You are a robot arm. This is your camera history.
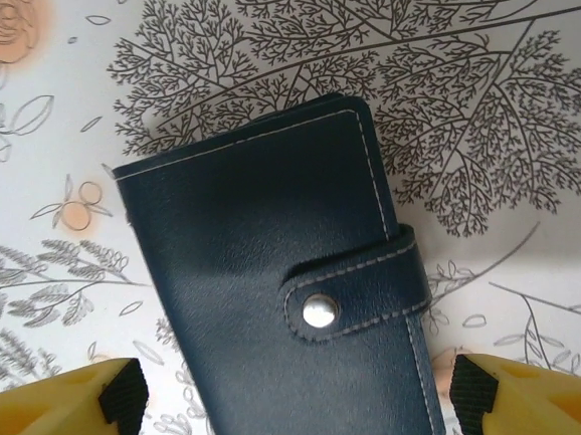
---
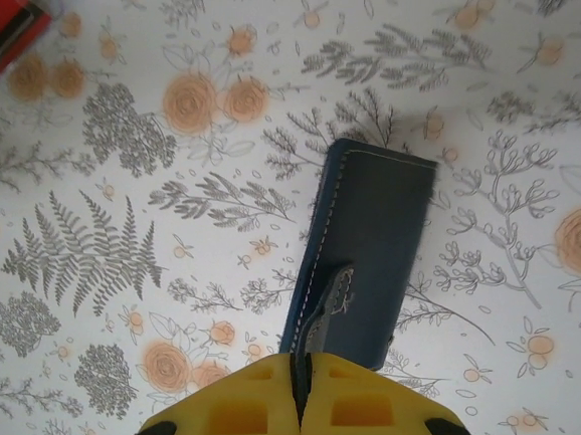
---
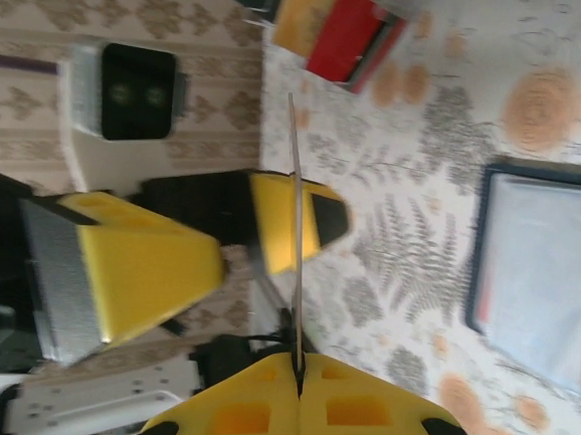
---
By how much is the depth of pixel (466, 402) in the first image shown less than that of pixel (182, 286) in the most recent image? 28 millimeters
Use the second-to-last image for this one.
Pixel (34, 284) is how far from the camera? approximately 325 millimeters
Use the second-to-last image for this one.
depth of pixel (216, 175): approximately 270 millimeters
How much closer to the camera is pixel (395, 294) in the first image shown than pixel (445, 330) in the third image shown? 169 millimeters
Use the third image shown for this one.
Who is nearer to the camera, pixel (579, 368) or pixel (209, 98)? pixel (579, 368)
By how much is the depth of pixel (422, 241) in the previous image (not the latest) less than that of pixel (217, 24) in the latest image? 419 millimeters
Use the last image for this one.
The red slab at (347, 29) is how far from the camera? approximately 306 millimeters
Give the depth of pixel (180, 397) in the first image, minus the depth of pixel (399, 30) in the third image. -146 millimeters
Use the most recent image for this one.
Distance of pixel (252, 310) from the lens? approximately 817 millimeters
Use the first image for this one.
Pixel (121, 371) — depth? approximately 82 millimeters
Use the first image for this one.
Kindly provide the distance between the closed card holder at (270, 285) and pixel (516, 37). approximately 94 millimeters
